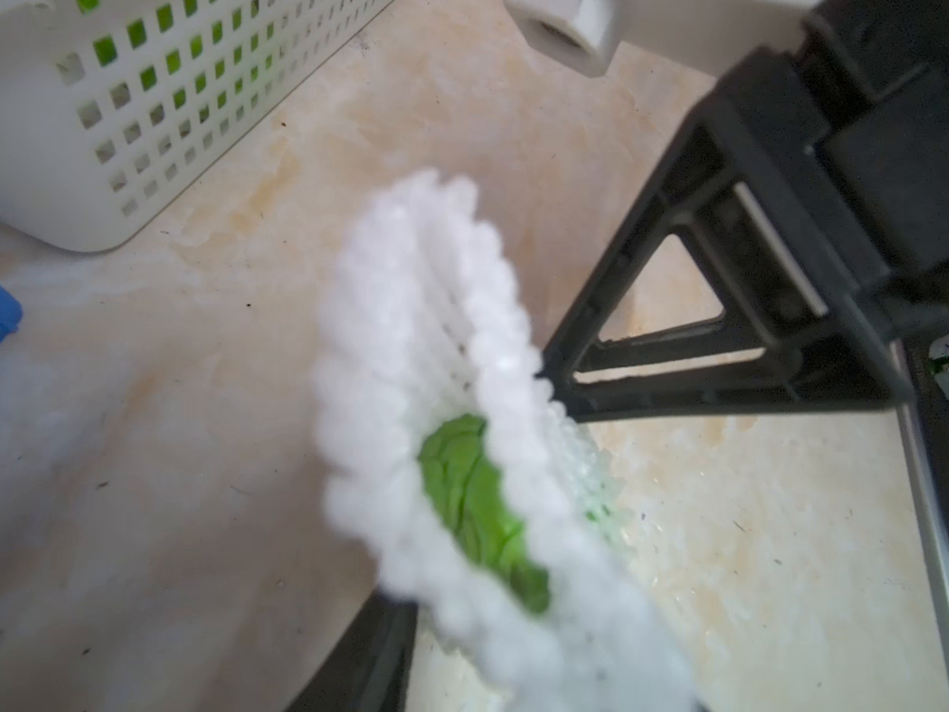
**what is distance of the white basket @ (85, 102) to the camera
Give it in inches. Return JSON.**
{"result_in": 4.4}

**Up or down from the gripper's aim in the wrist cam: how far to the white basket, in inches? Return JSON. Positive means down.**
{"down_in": -3.8}

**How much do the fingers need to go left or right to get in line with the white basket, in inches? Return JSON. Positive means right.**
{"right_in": -4.5}

